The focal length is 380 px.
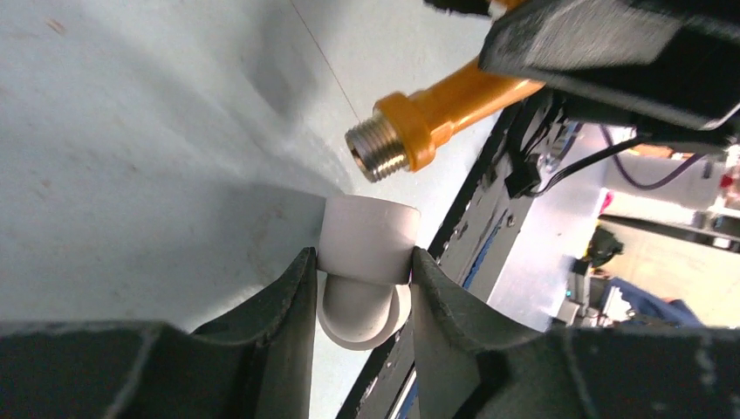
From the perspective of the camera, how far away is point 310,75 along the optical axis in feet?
0.435

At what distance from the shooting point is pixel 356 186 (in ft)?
0.549

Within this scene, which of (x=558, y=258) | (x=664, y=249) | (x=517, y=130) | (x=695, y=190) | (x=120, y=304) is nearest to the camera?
(x=120, y=304)

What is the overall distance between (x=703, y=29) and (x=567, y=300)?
2.400 ft

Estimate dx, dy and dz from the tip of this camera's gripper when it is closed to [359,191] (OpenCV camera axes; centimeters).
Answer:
(-0.4, -2.6, 2.0)

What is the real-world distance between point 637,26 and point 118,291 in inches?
6.04

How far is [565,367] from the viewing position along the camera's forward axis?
0.036 m

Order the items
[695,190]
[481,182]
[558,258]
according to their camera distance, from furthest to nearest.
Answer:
[695,190] → [558,258] → [481,182]

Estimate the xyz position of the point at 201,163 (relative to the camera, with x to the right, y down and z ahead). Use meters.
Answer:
(-0.051, -0.014, 0.111)

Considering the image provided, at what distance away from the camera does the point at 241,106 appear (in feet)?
0.379

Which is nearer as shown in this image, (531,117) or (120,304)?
(120,304)

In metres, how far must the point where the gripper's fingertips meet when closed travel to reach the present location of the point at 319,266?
0.021

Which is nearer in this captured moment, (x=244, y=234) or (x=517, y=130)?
(x=244, y=234)

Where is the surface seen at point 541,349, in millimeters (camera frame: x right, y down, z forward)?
(18, 15, 40)

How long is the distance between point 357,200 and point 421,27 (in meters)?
0.097

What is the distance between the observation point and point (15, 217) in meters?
0.082

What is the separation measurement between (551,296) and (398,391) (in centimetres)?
44.9

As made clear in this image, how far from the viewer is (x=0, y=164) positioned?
3.07 inches

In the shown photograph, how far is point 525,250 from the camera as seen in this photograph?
41.0 centimetres

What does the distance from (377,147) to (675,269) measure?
4.924m

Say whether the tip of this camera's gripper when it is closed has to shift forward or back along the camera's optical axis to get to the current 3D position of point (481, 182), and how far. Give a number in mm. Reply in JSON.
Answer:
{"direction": "forward", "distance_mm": 118}

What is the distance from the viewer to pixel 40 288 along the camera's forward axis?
88 millimetres

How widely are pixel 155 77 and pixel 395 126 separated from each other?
0.068 m

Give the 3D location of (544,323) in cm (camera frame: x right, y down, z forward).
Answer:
(28.3, 18.7, 61.8)

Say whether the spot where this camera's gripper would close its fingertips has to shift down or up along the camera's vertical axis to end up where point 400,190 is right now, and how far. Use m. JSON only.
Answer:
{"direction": "up", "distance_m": 0.028}

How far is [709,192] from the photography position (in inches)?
24.08

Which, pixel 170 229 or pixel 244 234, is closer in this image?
pixel 170 229
